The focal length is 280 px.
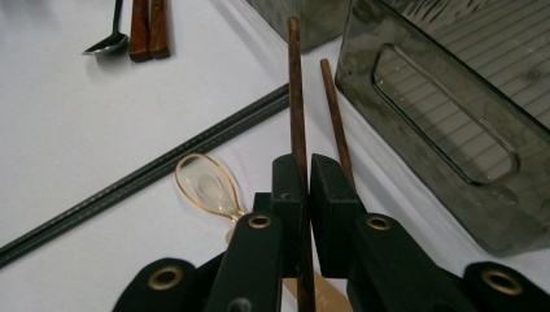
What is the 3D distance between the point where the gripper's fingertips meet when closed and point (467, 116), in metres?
0.08

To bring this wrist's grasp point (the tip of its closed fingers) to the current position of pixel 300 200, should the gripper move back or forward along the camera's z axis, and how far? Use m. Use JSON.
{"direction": "back", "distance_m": 0.039}

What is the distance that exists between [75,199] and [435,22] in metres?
0.29

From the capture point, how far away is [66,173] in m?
0.19

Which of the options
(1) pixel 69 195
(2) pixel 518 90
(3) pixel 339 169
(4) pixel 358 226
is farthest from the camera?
(2) pixel 518 90

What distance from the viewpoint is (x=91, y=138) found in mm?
200

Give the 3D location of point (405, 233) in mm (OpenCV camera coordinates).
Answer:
(30, 18, 64)

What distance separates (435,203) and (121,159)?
0.20m

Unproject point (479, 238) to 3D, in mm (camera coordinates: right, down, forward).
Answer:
(110, 44, 151)

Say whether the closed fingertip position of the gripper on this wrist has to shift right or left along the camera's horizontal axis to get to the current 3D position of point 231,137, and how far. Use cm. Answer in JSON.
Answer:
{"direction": "left", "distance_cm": 3.8}

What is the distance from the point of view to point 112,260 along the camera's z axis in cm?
15.8

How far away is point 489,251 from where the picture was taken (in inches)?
5.92

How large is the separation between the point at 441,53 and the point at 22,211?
0.25 metres

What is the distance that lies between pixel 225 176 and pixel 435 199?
12.8cm

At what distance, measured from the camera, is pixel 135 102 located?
0.705ft

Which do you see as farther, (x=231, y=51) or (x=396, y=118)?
(x=231, y=51)

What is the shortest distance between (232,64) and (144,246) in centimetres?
14.8

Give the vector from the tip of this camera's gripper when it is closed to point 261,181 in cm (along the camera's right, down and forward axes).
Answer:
(-1.7, 0.9, 6.6)

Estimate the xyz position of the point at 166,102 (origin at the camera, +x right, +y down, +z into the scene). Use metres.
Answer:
(-0.082, -0.041, 0.213)

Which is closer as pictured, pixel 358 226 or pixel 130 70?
pixel 358 226

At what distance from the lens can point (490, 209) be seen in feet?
0.44

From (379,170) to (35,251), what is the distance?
210 mm

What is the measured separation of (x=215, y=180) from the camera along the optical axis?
179 millimetres

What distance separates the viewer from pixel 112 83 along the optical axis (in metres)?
0.23

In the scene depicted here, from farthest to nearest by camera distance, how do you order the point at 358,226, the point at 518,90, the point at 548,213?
the point at 518,90 > the point at 548,213 > the point at 358,226

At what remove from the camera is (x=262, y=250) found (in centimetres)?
5.9

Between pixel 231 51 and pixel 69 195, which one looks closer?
pixel 69 195
